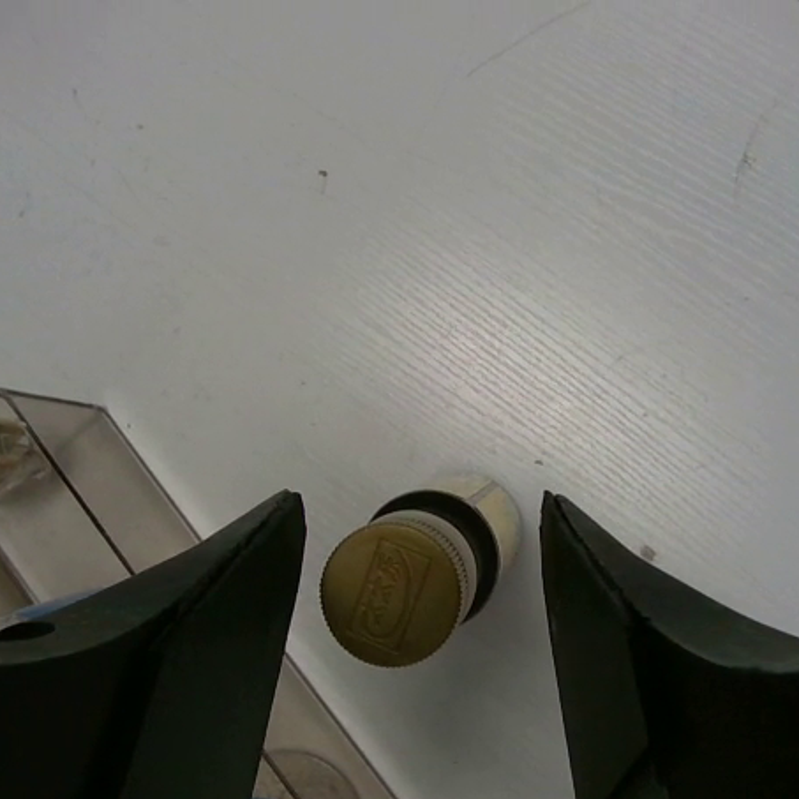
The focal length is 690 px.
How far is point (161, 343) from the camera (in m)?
0.300
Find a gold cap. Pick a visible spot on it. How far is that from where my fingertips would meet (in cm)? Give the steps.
Where the fingertips would meet: pixel (420, 511), depth ≈ 14.9 cm
Gold cap: pixel (392, 581), depth ≈ 13.1 cm
Forward = object depth - fingertip depth = 13.1 - 14.9 = -1.8 cm
Right of the fingertips ≈ -0.5 cm
Down from the fingertips ≈ 1.1 cm
Straight-line distance = √(forward² + right² + down²) = √((-1.8)² + (-0.5)² + 1.1²) = 2.2 cm
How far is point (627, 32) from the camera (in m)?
0.283
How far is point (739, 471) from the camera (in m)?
0.270
